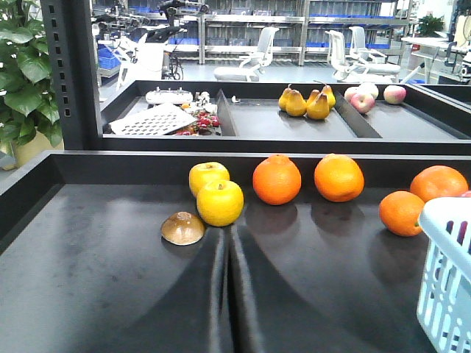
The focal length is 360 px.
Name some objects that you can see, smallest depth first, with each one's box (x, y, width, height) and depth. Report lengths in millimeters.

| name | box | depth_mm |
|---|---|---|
| white plastic basket | [417, 198, 54, 155] | 374 |
| brown mushroom | [160, 212, 45, 34] | 579 |
| orange fruit | [379, 191, 46, 46] | 587 |
| yellow apple | [196, 179, 48, 48] | 595 |
| orange fruit | [410, 165, 58, 37] | 649 |
| orange fruit | [252, 154, 49, 51] | 663 |
| orange fruit | [314, 154, 50, 48] | 669 |
| yellow apple | [188, 162, 42, 35] | 674 |
| white perforated tray | [110, 103, 86, 32] | 1063 |
| yellow pear | [307, 93, 23, 27] | 1193 |
| yellow pear | [286, 90, 21, 27] | 1229 |
| yellow pear | [278, 84, 14, 27] | 1293 |
| yellow pear | [321, 85, 15, 24] | 1327 |
| green potted plant | [0, 0, 63, 166] | 1941 |

